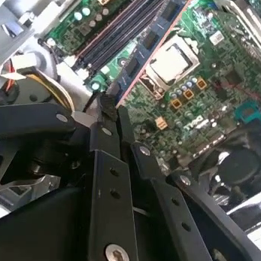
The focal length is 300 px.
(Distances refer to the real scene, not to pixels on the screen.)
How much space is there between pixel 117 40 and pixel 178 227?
0.276m

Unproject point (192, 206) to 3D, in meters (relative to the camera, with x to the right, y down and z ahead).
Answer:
(0.022, 0.027, 0.108)

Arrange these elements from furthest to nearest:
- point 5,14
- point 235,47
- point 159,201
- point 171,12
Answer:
point 235,47 > point 5,14 > point 171,12 > point 159,201

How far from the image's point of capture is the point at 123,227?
0.072 meters

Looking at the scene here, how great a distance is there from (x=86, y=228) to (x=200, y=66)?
1.046 feet

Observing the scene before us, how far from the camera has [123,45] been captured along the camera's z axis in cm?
33.0

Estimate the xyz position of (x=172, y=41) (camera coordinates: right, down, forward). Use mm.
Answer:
(46, -99, 335)

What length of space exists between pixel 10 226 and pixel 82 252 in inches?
0.67

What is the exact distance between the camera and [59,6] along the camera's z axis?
0.317 metres

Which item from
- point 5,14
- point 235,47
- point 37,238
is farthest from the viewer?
point 235,47

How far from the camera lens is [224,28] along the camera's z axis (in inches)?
13.30

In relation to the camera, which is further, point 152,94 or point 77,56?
point 152,94

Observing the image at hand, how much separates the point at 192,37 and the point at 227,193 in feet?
0.561

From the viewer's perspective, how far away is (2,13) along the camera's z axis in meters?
0.291

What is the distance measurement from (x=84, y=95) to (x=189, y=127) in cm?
14.1

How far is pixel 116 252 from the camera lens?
0.211 ft

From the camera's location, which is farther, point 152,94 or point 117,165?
point 152,94

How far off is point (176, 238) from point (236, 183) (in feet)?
0.781

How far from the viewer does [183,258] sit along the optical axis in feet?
0.235

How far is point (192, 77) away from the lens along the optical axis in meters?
0.361

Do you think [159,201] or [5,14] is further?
[5,14]

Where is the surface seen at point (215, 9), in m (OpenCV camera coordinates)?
(0.086, -0.124, 0.312)

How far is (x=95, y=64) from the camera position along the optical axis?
33.6cm
